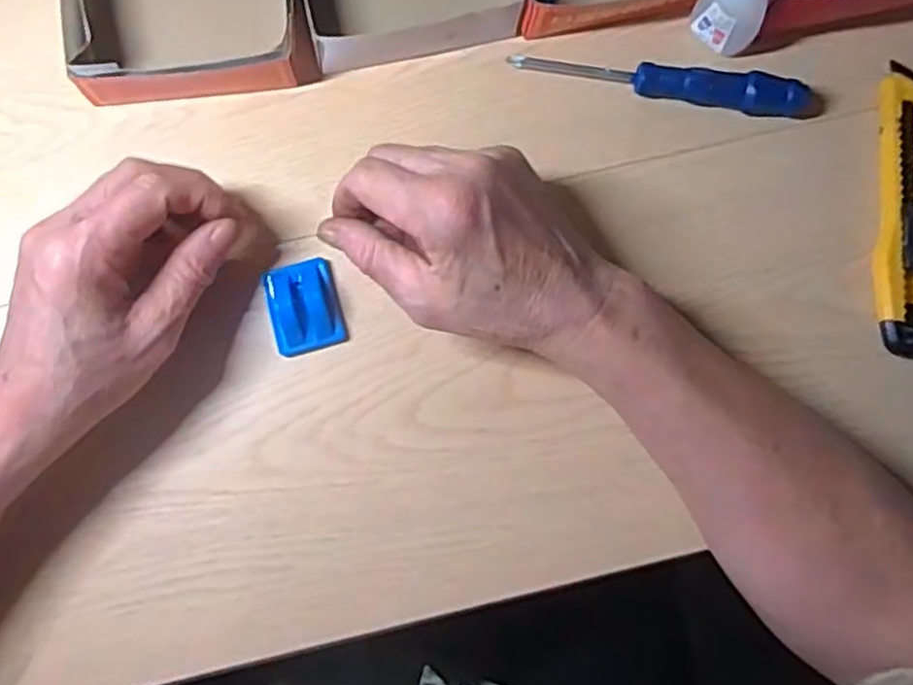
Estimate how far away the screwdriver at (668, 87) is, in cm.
41.4
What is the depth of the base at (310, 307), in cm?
38.6
